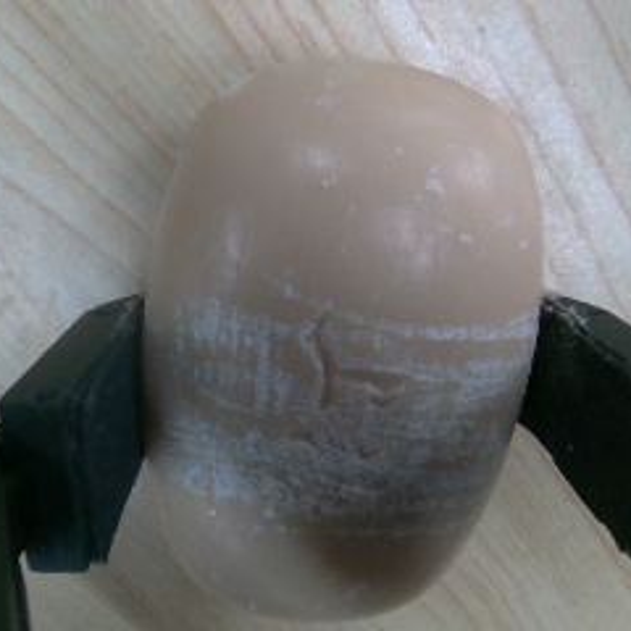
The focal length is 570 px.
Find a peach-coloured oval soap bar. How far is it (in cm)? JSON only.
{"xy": [345, 266], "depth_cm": 6.4}
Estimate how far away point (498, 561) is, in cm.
12.0
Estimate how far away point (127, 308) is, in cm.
9.0
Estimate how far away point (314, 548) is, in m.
0.076
